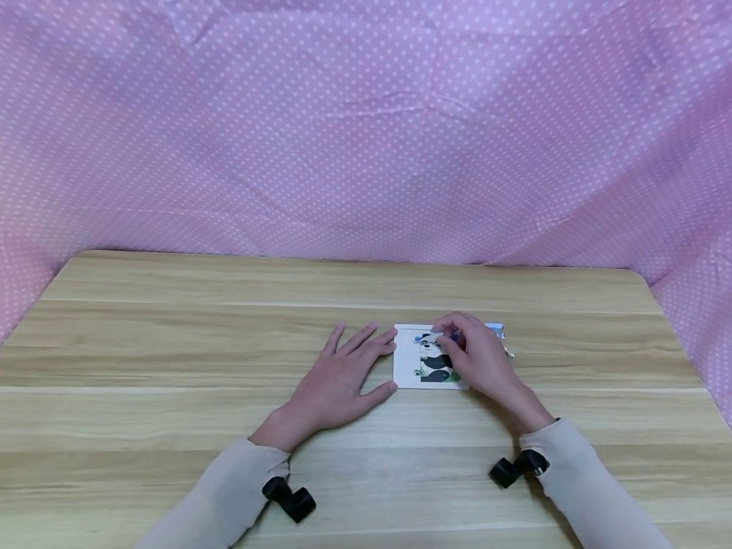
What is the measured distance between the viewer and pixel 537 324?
1.790 feet

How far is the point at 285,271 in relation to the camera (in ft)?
2.047

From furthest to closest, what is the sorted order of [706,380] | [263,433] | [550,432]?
[706,380] → [263,433] → [550,432]

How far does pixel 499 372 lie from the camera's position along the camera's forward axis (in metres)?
0.430

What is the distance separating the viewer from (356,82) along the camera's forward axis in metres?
0.387

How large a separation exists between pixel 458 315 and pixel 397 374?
0.413 feet

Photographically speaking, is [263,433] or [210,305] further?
[210,305]

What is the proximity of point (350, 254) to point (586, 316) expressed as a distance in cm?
41.6

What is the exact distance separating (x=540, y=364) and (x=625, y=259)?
0.309 metres

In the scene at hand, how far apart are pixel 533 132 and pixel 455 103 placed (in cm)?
10.6

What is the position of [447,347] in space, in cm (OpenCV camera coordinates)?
(11.4, 11.4, 48.4)

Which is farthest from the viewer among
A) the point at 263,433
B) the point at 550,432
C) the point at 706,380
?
the point at 706,380

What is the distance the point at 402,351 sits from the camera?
1.711 ft

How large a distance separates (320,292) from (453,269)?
9.39 inches

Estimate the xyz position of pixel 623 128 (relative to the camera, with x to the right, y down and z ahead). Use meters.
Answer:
(0.304, -0.194, 0.385)

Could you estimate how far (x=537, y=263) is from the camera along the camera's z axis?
0.625m

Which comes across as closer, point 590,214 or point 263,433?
point 263,433

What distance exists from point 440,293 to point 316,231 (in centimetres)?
23.0

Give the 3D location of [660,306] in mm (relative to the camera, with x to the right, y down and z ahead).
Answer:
(516, 63, 561)

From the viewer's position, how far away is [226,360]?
20.70 inches

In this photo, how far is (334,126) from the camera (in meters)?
0.431

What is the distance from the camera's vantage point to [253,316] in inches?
22.45

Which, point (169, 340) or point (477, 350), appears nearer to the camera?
point (477, 350)
